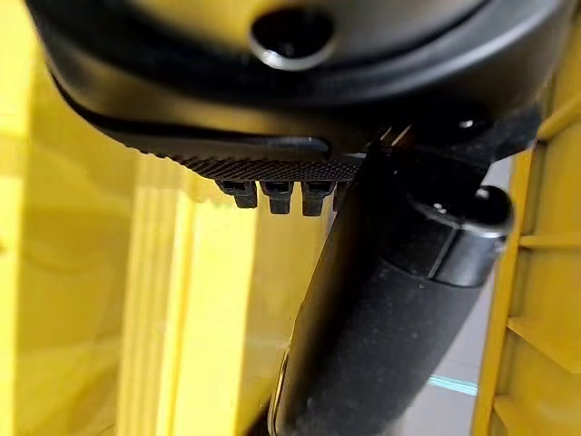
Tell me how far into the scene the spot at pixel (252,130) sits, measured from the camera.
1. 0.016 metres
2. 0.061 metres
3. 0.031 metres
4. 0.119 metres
2
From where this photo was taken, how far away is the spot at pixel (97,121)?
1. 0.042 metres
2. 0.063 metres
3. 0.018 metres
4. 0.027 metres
2
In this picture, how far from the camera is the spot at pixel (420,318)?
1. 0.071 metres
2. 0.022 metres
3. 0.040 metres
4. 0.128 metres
1
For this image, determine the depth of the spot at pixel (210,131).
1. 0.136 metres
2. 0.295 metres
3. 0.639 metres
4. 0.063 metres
4
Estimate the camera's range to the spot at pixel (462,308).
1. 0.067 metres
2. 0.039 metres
1
